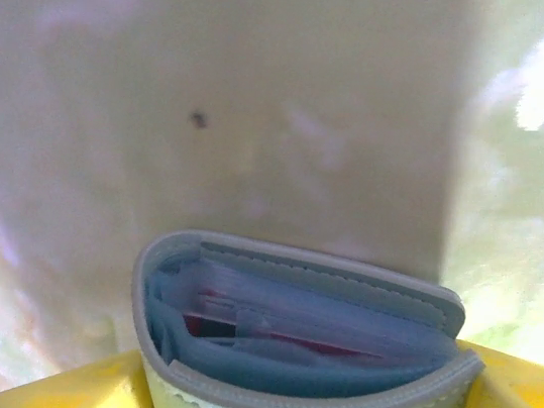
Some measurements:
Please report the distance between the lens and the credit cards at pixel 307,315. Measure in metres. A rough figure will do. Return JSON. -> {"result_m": 0.08}
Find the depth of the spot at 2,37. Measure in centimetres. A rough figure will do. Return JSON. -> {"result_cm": 7}
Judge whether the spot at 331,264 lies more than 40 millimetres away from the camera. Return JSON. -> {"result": true}
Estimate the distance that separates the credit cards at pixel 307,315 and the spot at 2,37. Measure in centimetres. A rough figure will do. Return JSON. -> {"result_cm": 8}
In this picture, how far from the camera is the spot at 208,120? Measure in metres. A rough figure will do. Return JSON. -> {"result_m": 0.07}
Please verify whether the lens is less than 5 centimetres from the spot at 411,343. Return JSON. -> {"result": false}
